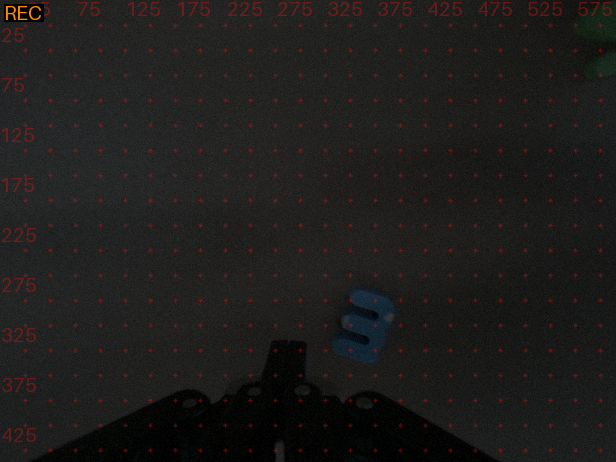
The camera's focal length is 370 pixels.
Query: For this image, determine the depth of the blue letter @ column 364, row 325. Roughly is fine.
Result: 19 centimetres
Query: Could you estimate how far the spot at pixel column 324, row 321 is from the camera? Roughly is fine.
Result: 19 centimetres
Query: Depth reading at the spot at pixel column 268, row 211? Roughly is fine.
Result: 18 centimetres
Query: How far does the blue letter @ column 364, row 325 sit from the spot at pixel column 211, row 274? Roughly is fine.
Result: 8 centimetres
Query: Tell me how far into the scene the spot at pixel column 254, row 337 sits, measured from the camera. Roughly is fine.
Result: 20 centimetres
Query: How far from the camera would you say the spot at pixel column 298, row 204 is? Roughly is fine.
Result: 18 centimetres
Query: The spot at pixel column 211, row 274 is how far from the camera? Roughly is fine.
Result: 19 centimetres
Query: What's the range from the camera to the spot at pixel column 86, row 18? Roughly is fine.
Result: 17 centimetres
